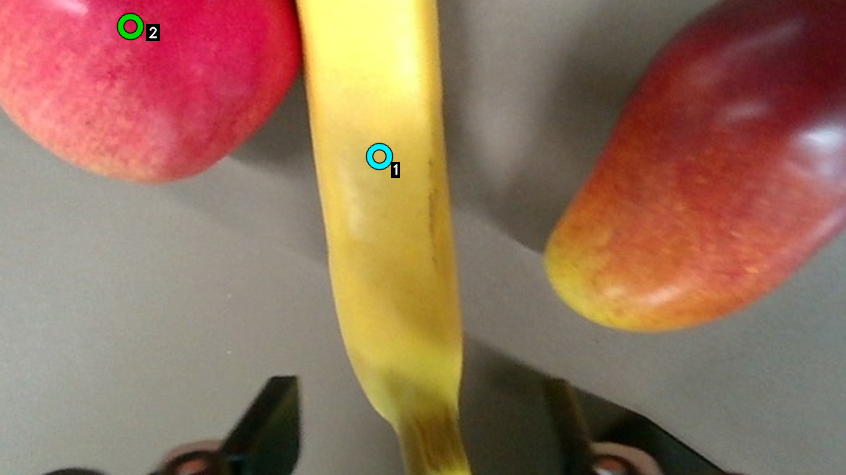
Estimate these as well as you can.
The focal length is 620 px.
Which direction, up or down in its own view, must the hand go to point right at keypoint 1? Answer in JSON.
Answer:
{"answer": "up"}
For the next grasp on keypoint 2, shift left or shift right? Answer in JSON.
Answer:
{"answer": "left"}
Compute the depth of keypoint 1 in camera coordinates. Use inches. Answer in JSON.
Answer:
{"answer_in": 6.9}
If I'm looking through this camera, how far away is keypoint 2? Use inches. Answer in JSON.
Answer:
{"answer_in": 5.5}
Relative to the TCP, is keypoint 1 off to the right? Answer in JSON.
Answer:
{"answer": false}
